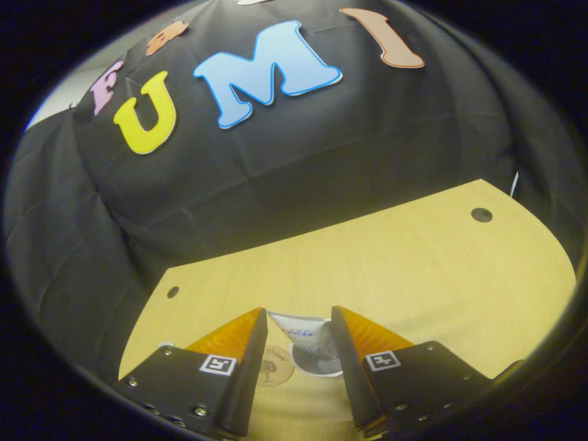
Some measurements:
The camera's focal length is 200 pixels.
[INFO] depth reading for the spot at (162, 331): 0.305 m
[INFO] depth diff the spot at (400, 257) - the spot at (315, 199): -0.238 m
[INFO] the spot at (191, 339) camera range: 0.273 m
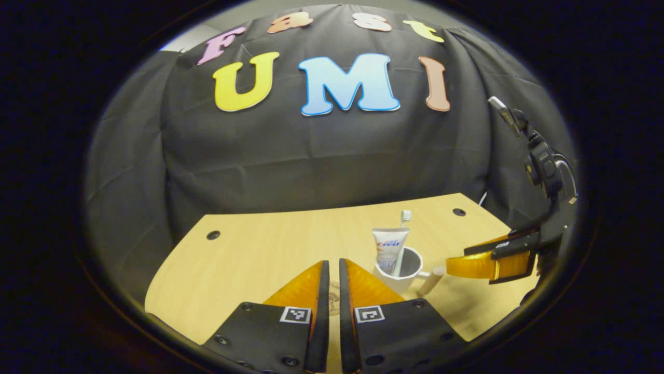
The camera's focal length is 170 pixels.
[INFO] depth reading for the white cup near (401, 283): 0.208 m
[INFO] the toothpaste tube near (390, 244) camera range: 0.206 m
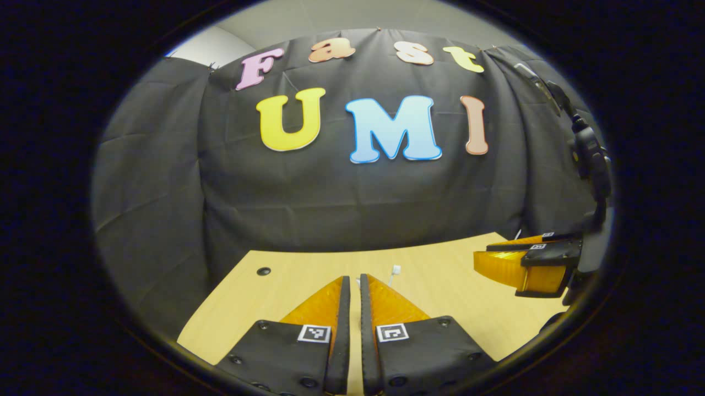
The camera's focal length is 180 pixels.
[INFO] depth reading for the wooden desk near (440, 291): 0.422 m
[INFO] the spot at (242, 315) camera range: 0.336 m
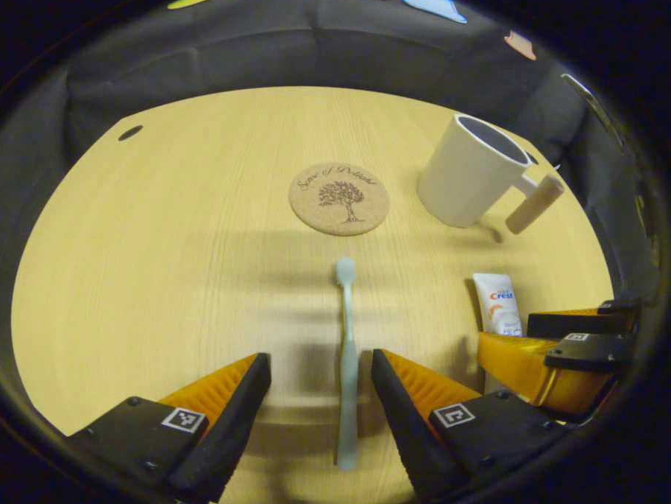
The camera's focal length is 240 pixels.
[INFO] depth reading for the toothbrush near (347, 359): 0.143 m
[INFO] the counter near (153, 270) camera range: 0.161 m
